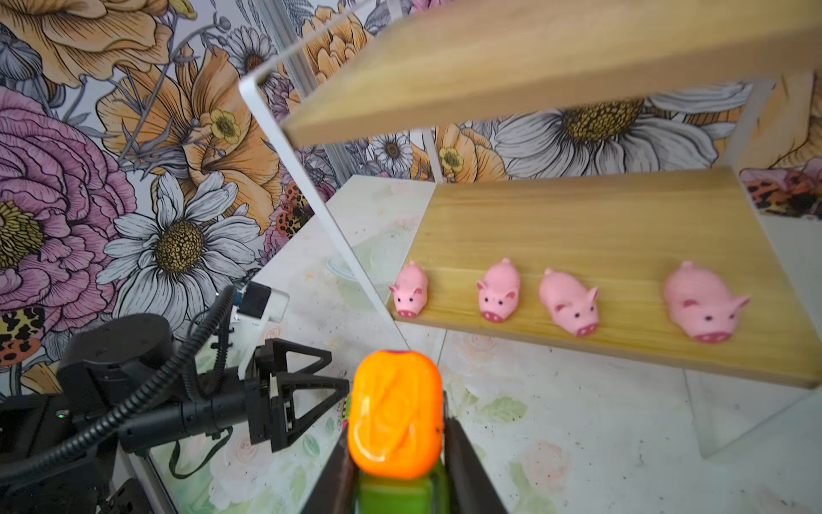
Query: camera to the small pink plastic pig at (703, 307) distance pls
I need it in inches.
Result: 7.0 in
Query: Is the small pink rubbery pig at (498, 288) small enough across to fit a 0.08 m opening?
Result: yes
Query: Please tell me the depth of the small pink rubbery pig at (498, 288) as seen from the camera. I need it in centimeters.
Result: 22.9 cm
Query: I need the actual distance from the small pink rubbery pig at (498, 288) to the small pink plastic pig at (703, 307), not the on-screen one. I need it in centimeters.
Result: 12.3 cm
